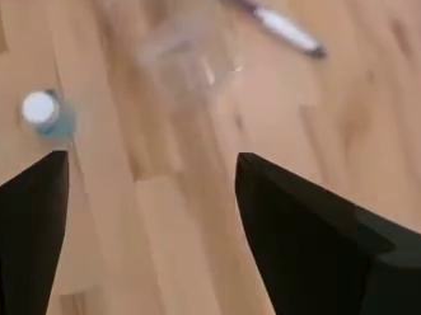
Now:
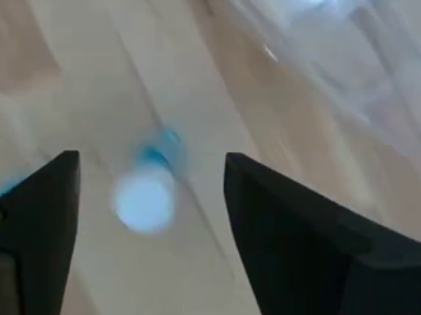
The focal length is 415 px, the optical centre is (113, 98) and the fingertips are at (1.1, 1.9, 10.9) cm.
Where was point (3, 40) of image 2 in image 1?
out of view
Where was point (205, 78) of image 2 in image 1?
[97, 76]
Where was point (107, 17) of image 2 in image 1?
[46, 26]
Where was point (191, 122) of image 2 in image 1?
[83, 101]
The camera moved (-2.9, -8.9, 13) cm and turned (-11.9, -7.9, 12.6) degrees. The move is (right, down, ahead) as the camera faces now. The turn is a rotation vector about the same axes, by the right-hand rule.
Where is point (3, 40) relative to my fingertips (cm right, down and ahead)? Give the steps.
Match in image 1: out of view, so can't triangulate
Depth ≈ 26.5 cm
Right of the camera = (x - centre x) * depth / focal length = (3 - 113) * 26.5 / 415 = -7.0 cm
Down from the camera = (y - centre y) * depth / focal length = (40 - 98) * 26.5 / 415 = -3.7 cm
Offset = (right, down, depth) - fingertips = (-7.0, -3.7, 26.5) - (1.1, 1.9, 10.9) = (-8.1, -5.6, 15.6) cm
Would closing now pinch that exact spot? no
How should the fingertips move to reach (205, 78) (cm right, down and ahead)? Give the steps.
Match in image 1: (97, 76)
Lens distortion: small
Corrected for the turn = (97, 76) rotated by (11.9, 7.9, -12.6) degrees = (140, -15)
Parallax in y = -15 - 78 = -93 px
Pixels from centre = -15 - 98 = -113 px
Depth = (focal length * move down - pixels from centre * move ahead) / parallax = (415 * (-8.9) - (-113) * 13) / (-93) = (-3693.5 - (-1469)) / (-93) = -2224.5 / (-93) = 23.9 cm
Right of the camera = (x - centre x) * depth / focal length = (205 - 113) * 23.9 / 415 = 5.3 cm
Down from the camera = (y - centre y) * depth / focal length = (78 - 98) * 23.9 / 415 = -1.2 cm
Offset = (right, down, depth) - fingertips = (5.3, -1.2, 23.9) - (1.1, 1.9, 10.9) = (4.2, -3.1, 13.0) cm
Would closing now pinch that exact spot? no
